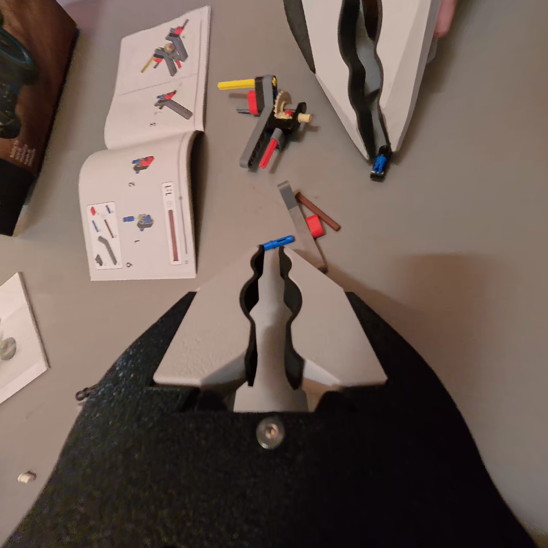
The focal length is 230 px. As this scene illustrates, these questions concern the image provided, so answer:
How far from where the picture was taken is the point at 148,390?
0.201 feet

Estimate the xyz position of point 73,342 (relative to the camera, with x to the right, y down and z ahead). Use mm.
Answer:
(-171, 58, 198)

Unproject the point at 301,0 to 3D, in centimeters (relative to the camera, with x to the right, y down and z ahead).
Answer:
(1.7, -16.2, 13.8)

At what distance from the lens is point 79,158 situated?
23.4 cm

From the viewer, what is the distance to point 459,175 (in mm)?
148

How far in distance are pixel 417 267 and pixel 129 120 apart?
27.8cm

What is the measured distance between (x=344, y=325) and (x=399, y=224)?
104mm

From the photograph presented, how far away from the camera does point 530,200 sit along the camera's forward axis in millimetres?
136

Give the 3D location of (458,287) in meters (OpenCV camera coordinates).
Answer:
(0.110, 0.008, 0.138)

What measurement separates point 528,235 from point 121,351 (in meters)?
0.285

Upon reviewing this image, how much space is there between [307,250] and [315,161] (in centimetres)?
7.1

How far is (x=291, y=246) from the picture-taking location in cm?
16.7

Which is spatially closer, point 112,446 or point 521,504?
point 112,446

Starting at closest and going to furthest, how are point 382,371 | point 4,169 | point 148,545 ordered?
point 148,545
point 382,371
point 4,169

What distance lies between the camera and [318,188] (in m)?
0.169

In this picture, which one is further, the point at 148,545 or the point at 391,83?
the point at 391,83

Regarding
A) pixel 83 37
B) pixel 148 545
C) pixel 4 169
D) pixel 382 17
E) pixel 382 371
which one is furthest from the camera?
pixel 83 37

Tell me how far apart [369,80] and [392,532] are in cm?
21.9

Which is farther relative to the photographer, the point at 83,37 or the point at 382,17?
the point at 83,37

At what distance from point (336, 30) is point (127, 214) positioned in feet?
0.613

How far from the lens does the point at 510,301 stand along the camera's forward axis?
0.131 metres

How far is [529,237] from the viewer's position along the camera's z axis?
133mm

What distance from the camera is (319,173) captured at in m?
0.171
